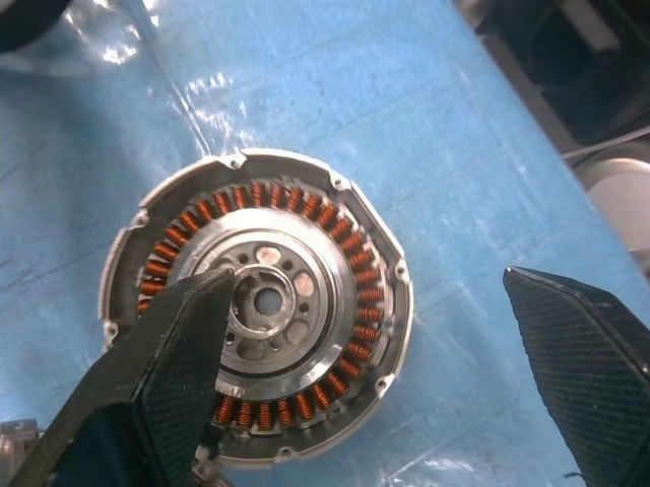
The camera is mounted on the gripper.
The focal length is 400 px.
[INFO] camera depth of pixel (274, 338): 0.124 meters
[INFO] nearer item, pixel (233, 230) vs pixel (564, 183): pixel (233, 230)
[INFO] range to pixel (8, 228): 0.153 meters
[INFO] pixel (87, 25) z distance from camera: 0.170 meters
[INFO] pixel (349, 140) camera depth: 0.171 meters
